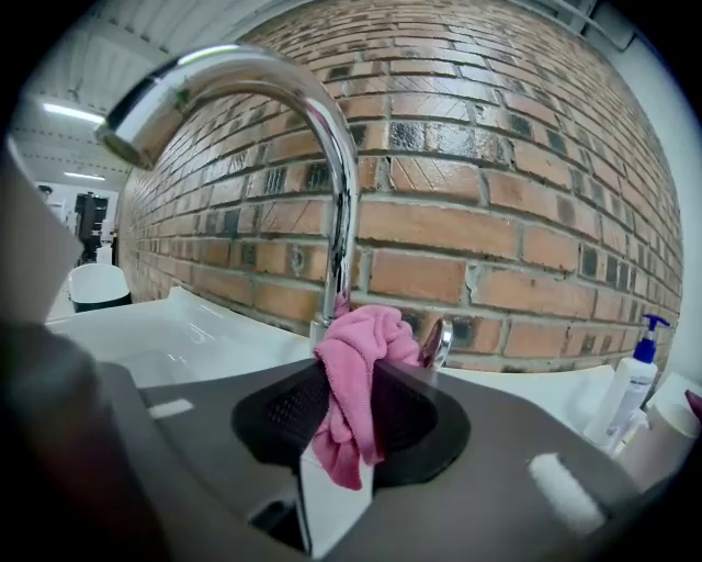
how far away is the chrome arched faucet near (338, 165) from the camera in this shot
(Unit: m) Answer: 0.102 m
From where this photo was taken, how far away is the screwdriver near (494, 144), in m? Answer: I can't answer that: there isn't a screwdriver in the photo.
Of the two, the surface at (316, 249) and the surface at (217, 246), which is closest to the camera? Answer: the surface at (316, 249)
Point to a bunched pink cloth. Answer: (361, 343)
